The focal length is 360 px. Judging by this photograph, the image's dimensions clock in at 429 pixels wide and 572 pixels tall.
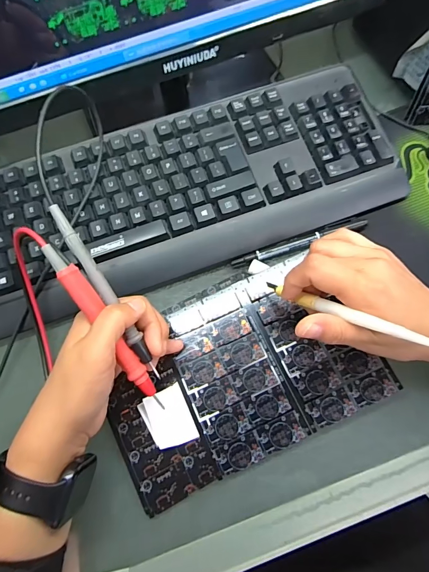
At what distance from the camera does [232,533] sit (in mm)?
285

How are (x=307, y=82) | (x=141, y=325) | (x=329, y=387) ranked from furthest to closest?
(x=307, y=82)
(x=329, y=387)
(x=141, y=325)

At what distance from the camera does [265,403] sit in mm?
303

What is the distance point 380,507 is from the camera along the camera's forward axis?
28.9 centimetres

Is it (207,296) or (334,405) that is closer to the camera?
(334,405)

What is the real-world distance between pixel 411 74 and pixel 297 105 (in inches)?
5.69

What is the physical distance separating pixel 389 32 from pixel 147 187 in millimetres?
336

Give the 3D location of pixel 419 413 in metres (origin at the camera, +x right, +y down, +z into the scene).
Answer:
(0.173, 0.108, 0.306)

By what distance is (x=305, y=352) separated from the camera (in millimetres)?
313

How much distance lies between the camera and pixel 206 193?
0.346 metres

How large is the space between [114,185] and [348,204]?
9.02 inches

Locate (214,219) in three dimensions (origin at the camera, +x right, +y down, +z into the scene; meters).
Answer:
(0.000, -0.063, 0.344)

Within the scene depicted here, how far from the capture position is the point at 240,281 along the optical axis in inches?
13.37

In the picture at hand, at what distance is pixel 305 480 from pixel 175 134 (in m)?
0.337

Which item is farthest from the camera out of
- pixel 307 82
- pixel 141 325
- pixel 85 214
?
pixel 307 82

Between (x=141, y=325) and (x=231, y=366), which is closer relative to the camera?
(x=141, y=325)

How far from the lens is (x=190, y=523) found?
0.927 ft

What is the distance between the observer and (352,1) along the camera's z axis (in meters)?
0.394

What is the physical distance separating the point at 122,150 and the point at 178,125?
2.42 inches

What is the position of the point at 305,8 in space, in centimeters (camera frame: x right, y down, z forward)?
(9.0, -27.4, 35.6)

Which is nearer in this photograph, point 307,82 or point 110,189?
point 110,189

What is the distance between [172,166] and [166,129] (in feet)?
0.137

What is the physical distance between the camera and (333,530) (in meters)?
0.284
